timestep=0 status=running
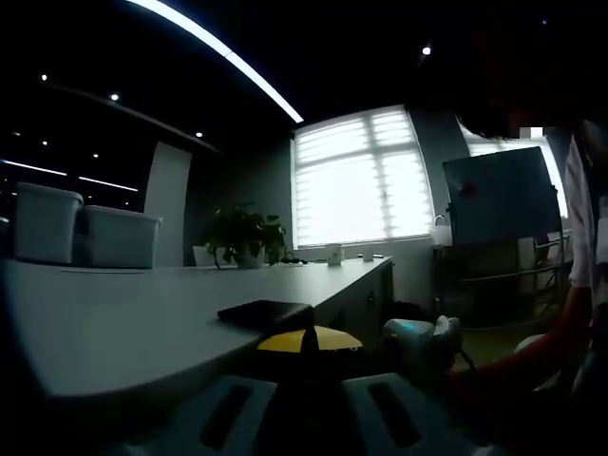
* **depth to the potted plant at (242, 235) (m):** 0.9
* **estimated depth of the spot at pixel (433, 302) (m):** 1.6
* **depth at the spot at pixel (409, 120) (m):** 2.1
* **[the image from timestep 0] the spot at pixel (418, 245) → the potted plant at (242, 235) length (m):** 1.8
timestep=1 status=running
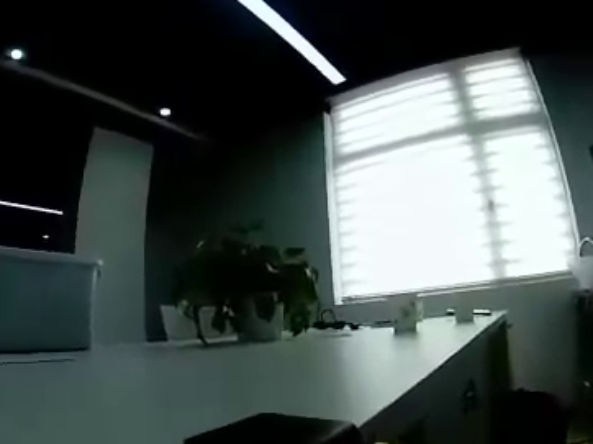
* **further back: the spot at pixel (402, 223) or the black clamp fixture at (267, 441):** spot at pixel (402, 223)
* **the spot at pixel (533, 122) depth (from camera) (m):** 1.9
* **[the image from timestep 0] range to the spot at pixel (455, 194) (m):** 1.1
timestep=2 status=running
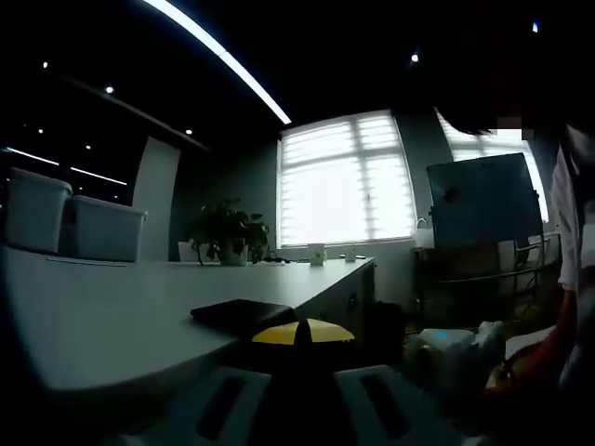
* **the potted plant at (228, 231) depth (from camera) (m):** 0.8
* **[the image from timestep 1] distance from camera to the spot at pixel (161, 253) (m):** 3.4
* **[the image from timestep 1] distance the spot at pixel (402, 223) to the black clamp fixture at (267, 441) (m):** 2.4
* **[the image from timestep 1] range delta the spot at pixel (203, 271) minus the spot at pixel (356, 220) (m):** -1.7
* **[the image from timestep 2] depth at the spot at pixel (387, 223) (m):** 2.1
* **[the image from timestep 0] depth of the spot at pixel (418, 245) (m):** 1.9
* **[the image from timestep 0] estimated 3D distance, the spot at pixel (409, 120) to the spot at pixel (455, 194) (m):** 1.6
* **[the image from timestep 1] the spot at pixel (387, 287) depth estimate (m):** 2.3
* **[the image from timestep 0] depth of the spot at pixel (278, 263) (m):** 1.0
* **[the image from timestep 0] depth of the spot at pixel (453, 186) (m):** 1.1
